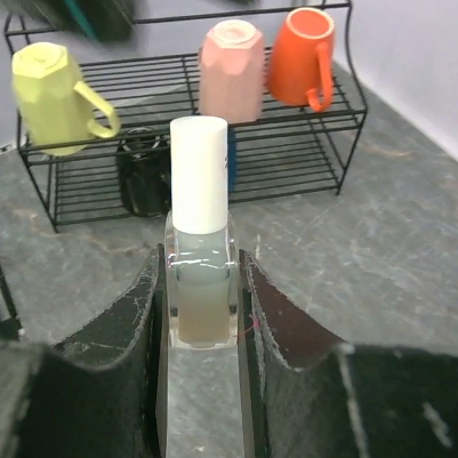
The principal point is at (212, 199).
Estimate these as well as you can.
Q1. in camera coordinates (x right, y down, z forward), what is the position of the pale pink cup? use meters.
A1. 0.023, -0.167, 0.496

Q2. so where's the orange mug relative to the camera? x, y, z please, in meters, axes x right, y down, z forward.
A2. 0.108, -0.161, 0.556

Q3. In the camera's frame, with x right, y down, z forward, what is the (x, y, z) position of the bottle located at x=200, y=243 in meters?
A3. -0.003, 0.012, 0.124

